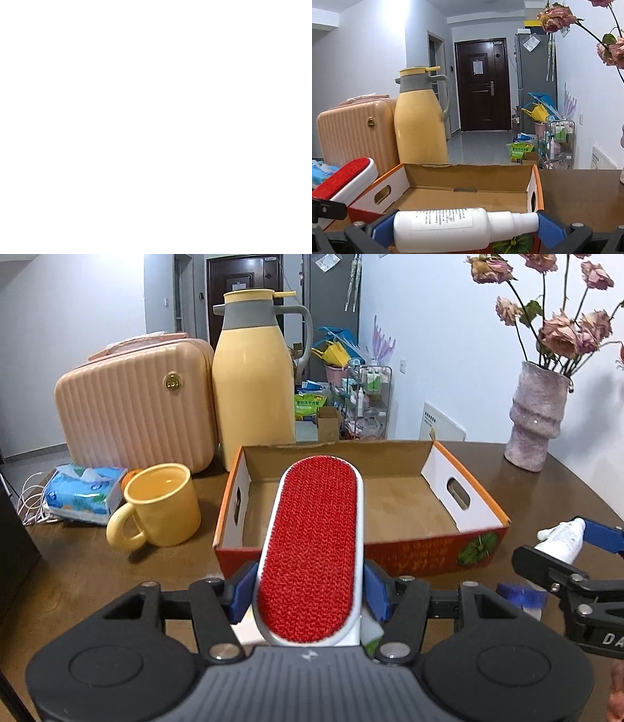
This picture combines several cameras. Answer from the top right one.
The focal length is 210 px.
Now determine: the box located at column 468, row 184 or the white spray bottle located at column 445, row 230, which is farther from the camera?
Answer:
box
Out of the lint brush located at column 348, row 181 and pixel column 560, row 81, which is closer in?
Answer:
lint brush located at column 348, row 181
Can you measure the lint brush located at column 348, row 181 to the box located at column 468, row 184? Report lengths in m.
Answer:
0.327
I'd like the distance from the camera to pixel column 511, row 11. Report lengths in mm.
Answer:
4113
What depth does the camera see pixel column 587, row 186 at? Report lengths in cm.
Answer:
46.5
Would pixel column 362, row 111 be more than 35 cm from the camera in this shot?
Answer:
yes
